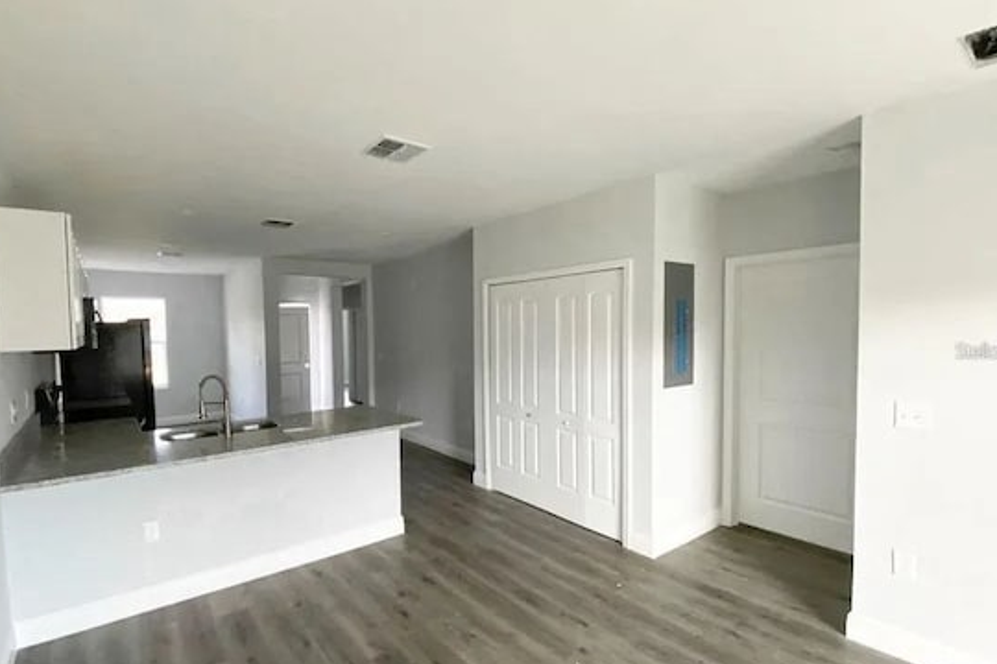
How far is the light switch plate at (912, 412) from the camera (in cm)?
234.6
